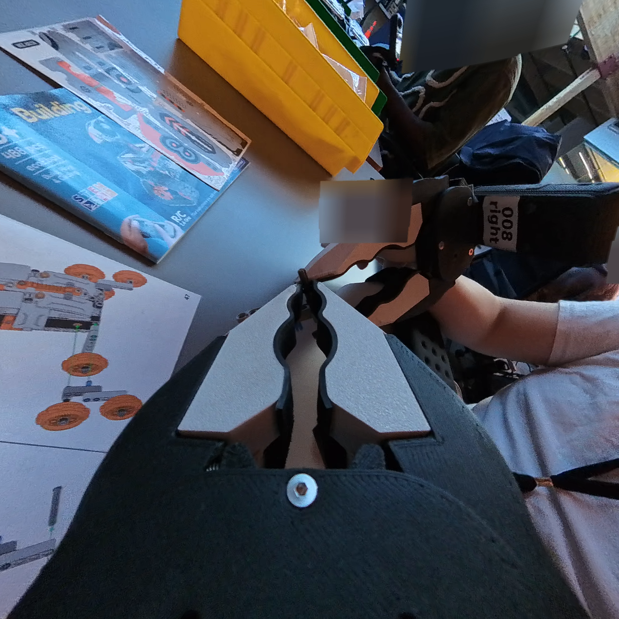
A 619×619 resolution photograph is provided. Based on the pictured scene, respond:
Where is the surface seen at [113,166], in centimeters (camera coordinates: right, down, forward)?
(-14.1, -10.3, 18.7)

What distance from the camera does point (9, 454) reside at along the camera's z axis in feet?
0.33

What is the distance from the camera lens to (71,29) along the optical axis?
0.22 meters

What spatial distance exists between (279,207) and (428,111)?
984 millimetres

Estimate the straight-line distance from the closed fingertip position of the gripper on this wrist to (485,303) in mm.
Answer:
329

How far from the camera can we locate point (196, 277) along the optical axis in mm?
192

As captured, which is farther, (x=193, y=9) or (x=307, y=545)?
(x=193, y=9)

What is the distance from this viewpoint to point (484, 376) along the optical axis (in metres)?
1.86

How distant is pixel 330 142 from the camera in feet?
1.27

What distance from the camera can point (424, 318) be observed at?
355 millimetres

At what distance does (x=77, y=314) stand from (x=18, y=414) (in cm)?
5.0

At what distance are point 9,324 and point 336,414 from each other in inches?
6.11

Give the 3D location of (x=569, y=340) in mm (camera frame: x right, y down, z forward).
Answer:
(346, 41, 346)

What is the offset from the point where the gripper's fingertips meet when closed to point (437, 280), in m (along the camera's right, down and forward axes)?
(0.103, -0.009, 0.056)

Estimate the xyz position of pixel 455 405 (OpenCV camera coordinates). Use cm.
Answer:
(3.9, 2.6, 7.0)

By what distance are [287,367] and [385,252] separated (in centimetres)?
16.0

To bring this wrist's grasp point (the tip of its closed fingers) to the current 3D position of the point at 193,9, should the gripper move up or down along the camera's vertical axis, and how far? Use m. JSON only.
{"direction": "up", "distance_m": 0.336}

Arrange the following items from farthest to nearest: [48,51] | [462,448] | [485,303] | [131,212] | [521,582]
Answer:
[485,303], [48,51], [131,212], [462,448], [521,582]

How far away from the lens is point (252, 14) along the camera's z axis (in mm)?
297

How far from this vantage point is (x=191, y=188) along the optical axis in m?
0.23

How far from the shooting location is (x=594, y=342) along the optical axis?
1.097 feet

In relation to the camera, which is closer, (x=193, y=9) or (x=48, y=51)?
(x=48, y=51)

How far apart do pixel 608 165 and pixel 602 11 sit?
7.660 feet

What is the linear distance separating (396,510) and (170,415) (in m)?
0.06

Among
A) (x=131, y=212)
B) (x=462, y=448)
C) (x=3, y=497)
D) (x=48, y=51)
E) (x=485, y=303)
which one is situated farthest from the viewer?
(x=485, y=303)

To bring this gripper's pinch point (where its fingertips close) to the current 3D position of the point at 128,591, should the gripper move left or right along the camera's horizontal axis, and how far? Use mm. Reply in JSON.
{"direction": "left", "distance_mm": 27}
